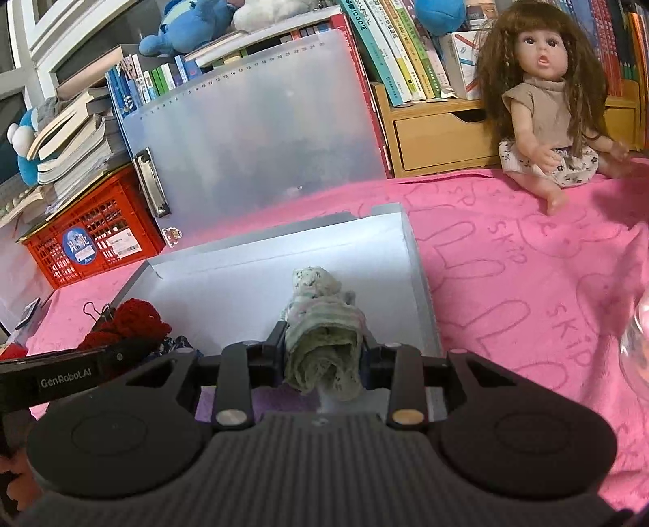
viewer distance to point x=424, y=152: 36.3 centimetres
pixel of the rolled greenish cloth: x=321, y=328
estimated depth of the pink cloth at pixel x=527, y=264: 19.9 centimetres
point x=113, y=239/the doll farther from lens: Point x=113, y=239
